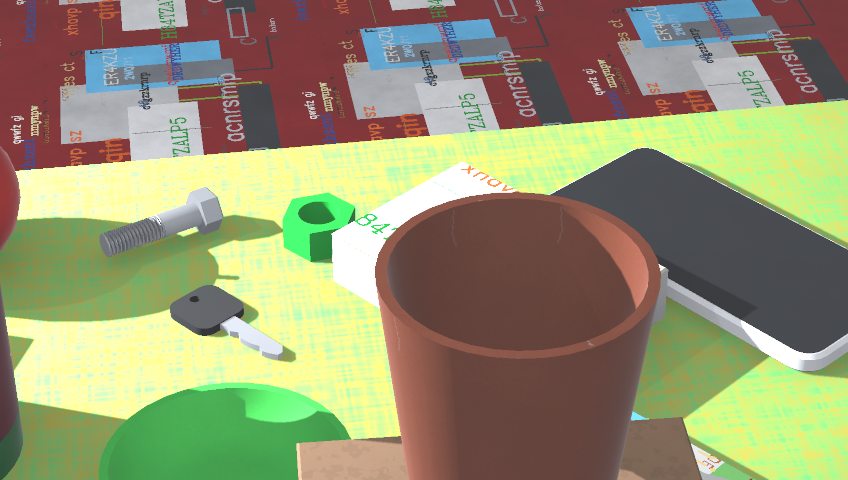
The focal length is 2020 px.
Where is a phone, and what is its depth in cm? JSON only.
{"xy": [730, 256], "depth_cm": 77.4}
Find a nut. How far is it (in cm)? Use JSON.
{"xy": [315, 224], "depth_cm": 78.4}
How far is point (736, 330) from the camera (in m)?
0.743
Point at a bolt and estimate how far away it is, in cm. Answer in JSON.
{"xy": [167, 223], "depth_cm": 79.0}
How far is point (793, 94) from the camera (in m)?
2.673
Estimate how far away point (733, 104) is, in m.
2.652
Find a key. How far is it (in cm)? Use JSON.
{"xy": [219, 315], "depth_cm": 75.3}
